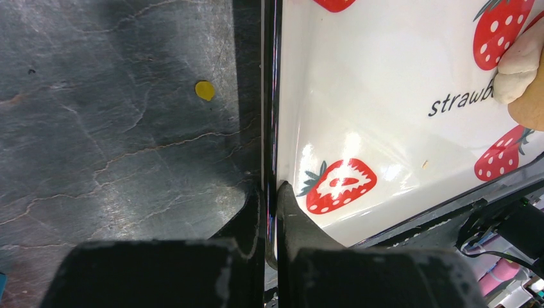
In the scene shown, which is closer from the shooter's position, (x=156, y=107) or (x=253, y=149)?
(x=156, y=107)

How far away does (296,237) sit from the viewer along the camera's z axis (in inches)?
3.11

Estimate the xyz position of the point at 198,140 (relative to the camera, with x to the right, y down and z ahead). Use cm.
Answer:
(-3.3, -0.6, 11.7)

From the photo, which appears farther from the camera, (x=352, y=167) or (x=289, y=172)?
(x=352, y=167)

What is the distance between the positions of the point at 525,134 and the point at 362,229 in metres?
0.196

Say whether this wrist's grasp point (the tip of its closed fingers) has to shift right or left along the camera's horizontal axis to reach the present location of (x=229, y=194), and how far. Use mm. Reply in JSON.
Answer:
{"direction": "left", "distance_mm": 22}

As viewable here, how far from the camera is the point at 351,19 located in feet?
0.377

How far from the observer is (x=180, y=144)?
0.115m

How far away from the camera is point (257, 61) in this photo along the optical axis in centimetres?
10.9

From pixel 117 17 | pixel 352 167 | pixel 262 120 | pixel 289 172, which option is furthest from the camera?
pixel 352 167

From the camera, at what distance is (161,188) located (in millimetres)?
123

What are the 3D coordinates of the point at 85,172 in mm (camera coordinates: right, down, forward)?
(-72, 7, 104)

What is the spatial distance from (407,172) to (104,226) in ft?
0.651

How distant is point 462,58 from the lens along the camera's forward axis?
0.163 metres

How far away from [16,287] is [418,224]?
33.0 cm

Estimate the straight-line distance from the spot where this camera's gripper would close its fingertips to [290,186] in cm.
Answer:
1.4

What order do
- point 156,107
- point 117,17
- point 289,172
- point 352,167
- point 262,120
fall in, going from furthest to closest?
point 352,167, point 289,172, point 262,120, point 156,107, point 117,17

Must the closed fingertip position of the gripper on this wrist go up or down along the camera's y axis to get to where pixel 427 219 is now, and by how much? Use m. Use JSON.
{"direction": "down", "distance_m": 0.054}

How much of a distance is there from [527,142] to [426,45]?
9.32 inches

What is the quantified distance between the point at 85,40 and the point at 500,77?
0.238 metres

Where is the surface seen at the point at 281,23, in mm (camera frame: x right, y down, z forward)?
(2, -49, 102)

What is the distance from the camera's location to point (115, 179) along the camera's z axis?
0.364ft

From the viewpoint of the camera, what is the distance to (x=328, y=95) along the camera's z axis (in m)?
0.133

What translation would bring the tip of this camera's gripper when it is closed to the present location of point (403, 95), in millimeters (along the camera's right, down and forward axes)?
(75, -53, 10)

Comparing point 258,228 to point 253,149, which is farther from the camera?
point 253,149

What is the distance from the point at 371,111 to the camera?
0.155m

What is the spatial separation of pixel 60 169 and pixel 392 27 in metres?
0.149
